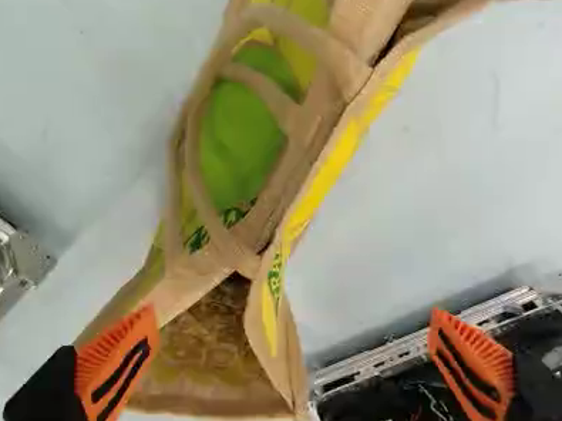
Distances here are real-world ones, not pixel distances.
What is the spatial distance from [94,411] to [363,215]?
490 millimetres

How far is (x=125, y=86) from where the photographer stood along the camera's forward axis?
17.96 inches

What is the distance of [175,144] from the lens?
473mm

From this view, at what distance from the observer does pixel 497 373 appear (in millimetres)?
119

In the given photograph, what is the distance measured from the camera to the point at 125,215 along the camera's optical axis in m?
0.53

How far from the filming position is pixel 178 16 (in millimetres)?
429

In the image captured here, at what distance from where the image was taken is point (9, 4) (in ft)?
1.36

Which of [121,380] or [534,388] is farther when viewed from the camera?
[121,380]

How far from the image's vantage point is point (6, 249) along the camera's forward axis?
1.478 feet

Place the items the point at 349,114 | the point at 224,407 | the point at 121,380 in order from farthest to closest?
the point at 224,407
the point at 349,114
the point at 121,380

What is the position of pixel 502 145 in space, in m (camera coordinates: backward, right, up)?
(-0.528, 0.345, 0.100)

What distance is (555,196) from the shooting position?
0.57 meters

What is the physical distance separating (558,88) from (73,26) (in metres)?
0.65

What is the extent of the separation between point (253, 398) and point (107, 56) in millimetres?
428

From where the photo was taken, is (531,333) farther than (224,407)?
Yes

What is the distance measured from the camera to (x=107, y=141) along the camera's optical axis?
1.582ft

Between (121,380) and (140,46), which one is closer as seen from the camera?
(121,380)

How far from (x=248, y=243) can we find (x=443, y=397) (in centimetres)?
54.0

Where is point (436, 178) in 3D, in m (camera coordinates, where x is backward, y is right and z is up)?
(-0.544, 0.248, 0.051)

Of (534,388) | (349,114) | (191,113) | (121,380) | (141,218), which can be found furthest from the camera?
(141,218)

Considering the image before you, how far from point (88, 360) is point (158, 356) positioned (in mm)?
188

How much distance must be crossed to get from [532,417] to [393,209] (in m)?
0.48

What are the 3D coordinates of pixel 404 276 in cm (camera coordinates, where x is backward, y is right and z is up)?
(-62.1, 23.2, -12.4)
